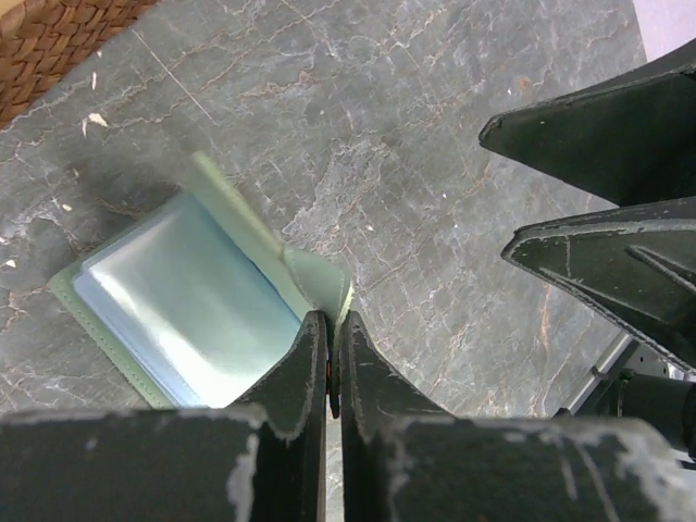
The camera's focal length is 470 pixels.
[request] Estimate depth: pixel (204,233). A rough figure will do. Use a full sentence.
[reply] Measured from the camera, pixel (204,233) is 24 centimetres away.
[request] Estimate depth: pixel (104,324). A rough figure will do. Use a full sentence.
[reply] Measured from the camera, pixel (104,324) is 21 centimetres away.
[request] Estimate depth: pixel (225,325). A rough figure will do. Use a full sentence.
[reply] Measured from the camera, pixel (225,325) is 24 centimetres away.
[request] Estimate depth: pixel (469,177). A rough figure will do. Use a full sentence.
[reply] Measured from the camera, pixel (469,177) is 35 centimetres away.
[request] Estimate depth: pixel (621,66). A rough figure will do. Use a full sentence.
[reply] Measured from the camera, pixel (621,66) is 50 centimetres away.
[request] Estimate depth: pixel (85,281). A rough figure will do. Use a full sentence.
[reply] Measured from the camera, pixel (85,281) is 20 centimetres away.
